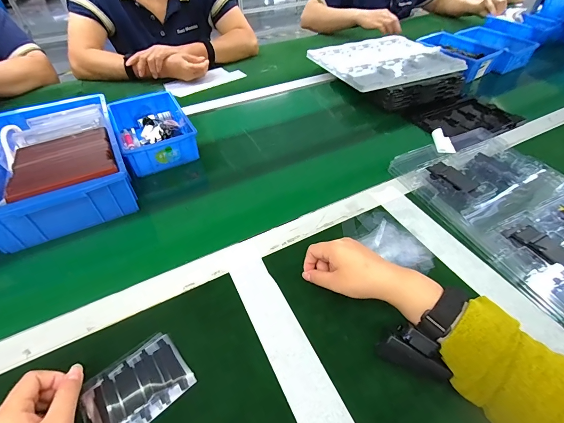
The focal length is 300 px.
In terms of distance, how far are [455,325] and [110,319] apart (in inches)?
15.56

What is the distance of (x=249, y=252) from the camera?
43.5cm

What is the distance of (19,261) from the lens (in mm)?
521

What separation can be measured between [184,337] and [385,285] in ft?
0.790

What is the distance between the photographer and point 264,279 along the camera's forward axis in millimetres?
408

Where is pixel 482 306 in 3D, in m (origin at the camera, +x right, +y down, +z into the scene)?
(0.215, 0.101, 0.321)

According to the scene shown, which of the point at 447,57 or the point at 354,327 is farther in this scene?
the point at 447,57

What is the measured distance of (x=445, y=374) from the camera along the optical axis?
30.3 cm

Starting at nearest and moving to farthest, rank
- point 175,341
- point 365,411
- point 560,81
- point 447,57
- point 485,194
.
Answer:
point 365,411
point 175,341
point 485,194
point 447,57
point 560,81

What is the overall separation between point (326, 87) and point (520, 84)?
2.689 ft

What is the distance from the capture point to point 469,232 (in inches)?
17.50

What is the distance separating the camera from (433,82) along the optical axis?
2.352ft

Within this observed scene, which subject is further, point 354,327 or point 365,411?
point 354,327

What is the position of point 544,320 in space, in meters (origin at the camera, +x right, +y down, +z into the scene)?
(0.325, 0.136, 0.372)

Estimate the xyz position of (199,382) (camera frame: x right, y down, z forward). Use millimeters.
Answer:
(-88, 184, 322)

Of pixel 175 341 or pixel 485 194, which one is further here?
pixel 485 194

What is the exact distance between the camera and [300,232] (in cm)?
46.8

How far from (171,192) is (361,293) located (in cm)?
42.0

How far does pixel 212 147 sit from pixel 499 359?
0.538 metres

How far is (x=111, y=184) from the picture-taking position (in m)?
0.447

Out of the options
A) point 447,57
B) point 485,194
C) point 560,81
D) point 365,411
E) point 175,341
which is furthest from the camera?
point 560,81

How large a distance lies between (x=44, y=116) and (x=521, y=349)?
0.790 meters

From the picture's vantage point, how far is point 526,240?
424 mm
